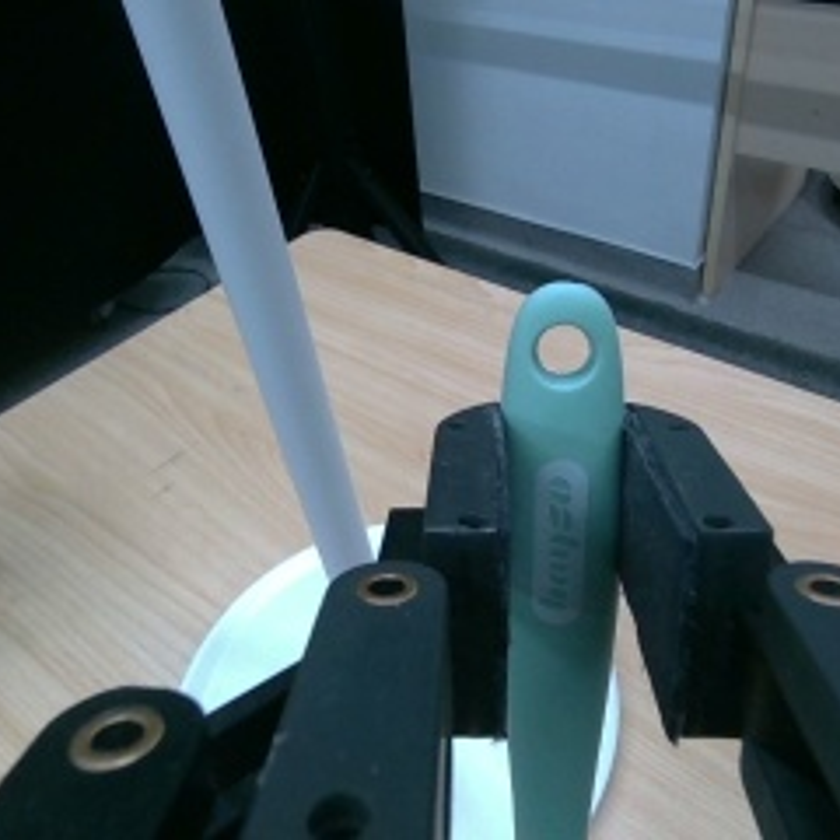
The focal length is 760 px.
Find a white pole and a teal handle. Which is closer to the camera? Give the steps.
White pole: pixel (204, 134), depth ~ 16.9 cm
Teal handle: pixel (561, 407), depth ~ 9.7 cm
Depths: 9.7 < 16.9
Closer: teal handle
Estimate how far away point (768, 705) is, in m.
0.072
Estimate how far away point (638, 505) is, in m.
0.094
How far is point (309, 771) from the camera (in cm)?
4.9
